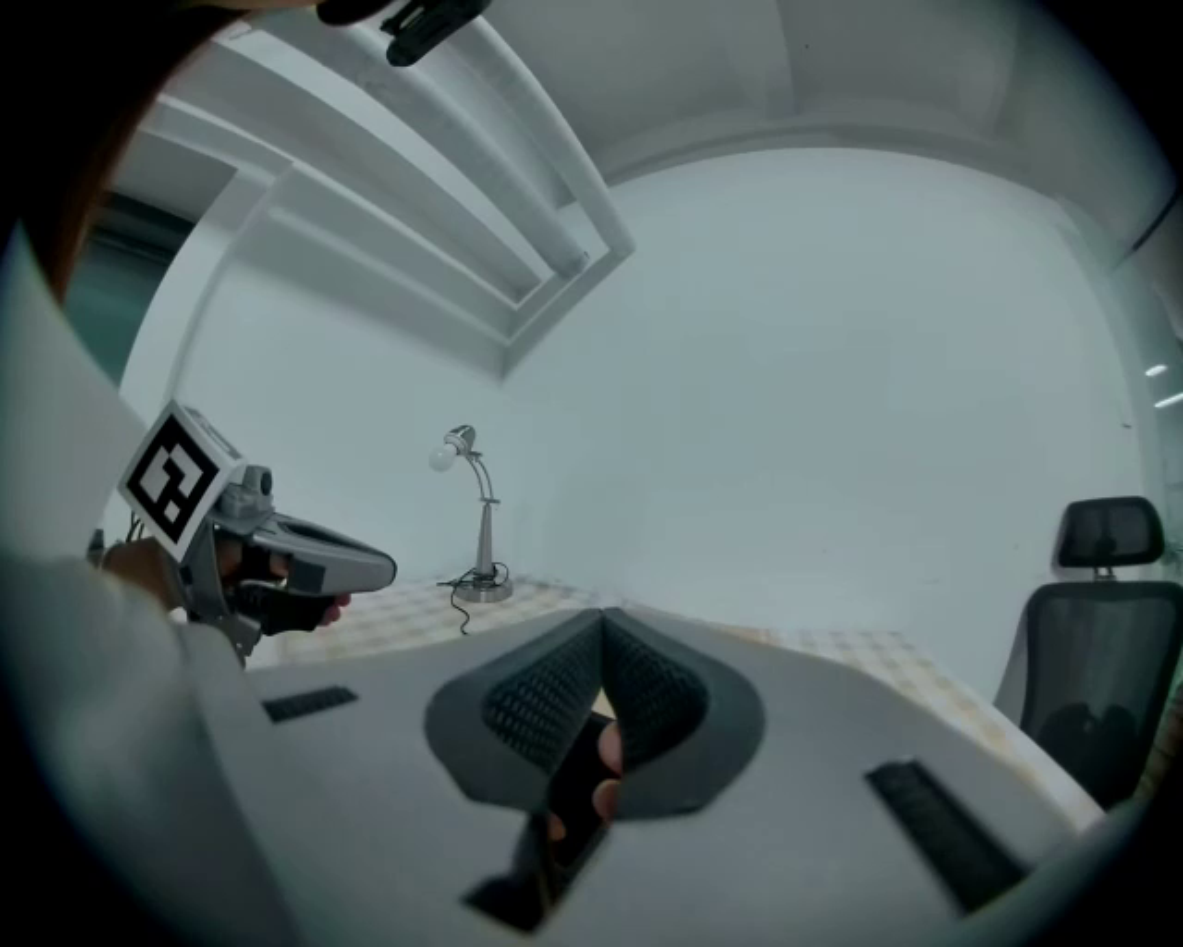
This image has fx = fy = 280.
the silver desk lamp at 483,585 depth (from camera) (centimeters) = 63
